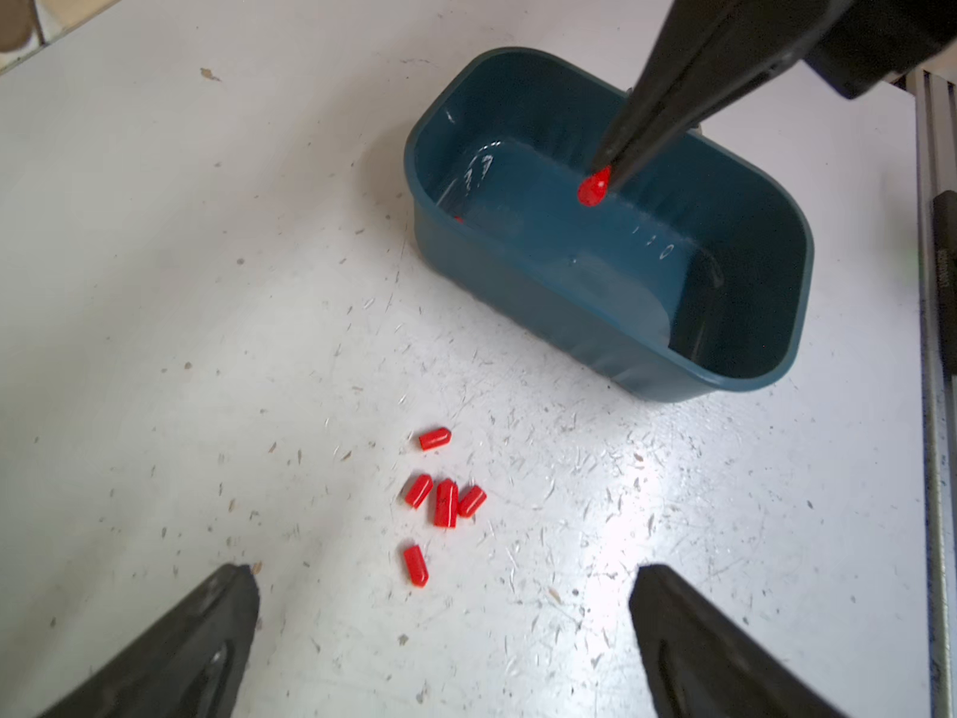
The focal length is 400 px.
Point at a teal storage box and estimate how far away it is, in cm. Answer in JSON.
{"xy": [660, 282], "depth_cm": 29.9}
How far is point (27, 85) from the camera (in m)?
0.29
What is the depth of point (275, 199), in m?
0.28
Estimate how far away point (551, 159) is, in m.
0.32
